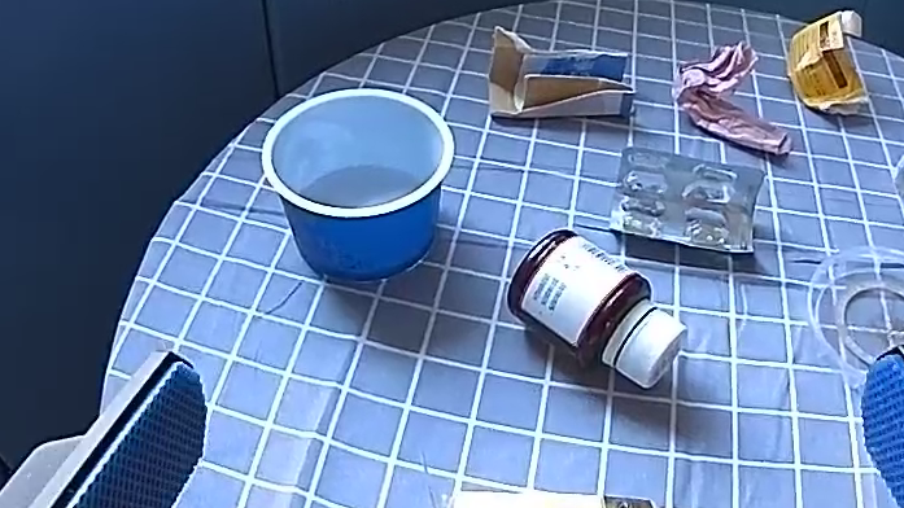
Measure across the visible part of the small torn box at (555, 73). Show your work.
Physical size ~ 8.3 cm
Endpoints: (488, 73), (627, 73)
Size in pixels = 627 - 488 = 139 px
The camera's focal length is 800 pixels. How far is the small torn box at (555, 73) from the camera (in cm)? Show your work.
Depth = focal length * physical size / size in pixels = 800 * 8.3 / 139 = 47.8 cm
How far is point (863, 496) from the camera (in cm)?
28.7
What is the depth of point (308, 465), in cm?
28.6
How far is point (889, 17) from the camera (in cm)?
103.8
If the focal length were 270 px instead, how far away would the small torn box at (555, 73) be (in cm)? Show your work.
Depth = focal length * physical size / size in pixels = 270 * 8.3 / 139 = 16.1 cm
